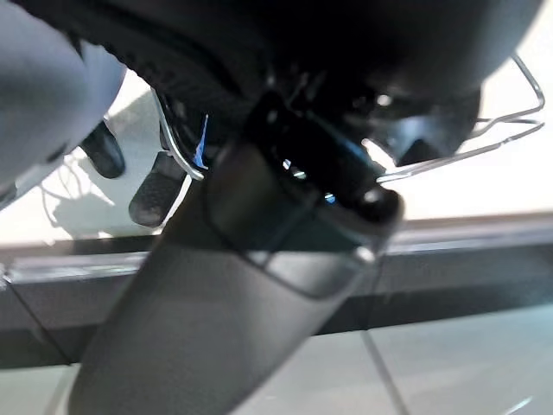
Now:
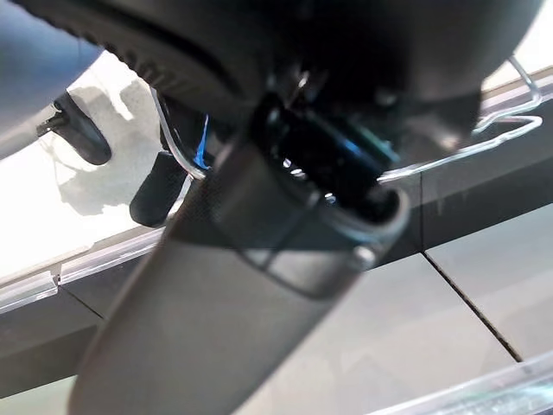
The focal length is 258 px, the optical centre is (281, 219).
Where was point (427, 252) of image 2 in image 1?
[369, 330]
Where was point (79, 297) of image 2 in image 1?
[25, 299]
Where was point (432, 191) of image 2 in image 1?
[386, 286]
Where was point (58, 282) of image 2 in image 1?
[9, 279]
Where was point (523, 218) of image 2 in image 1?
[448, 321]
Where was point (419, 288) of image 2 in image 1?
[356, 364]
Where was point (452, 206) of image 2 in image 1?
[398, 299]
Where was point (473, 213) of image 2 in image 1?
[412, 308]
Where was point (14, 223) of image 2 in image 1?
out of view
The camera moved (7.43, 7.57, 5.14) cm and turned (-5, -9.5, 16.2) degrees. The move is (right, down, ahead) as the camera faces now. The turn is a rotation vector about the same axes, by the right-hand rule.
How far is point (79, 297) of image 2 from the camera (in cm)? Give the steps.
Match in image 1: (25, 299)
Lens distortion: too large to triangulate
Depth by eye ≈ 59.1 cm
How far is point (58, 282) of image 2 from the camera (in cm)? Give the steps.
Match in image 1: (9, 279)
Lens distortion: too large to triangulate
Depth by eye ≈ 55.7 cm
